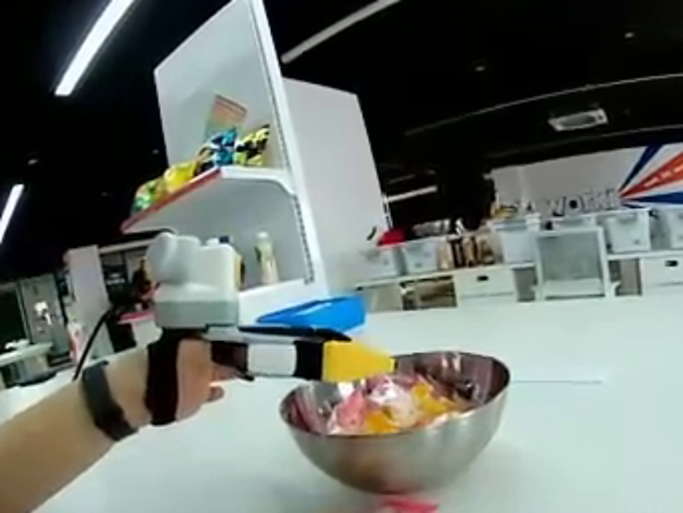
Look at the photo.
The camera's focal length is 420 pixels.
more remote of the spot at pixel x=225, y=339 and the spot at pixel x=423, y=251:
spot at pixel x=423, y=251
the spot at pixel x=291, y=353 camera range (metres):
0.3
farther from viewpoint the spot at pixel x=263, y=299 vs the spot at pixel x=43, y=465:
spot at pixel x=263, y=299
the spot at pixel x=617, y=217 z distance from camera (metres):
1.9
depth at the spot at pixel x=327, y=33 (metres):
3.0
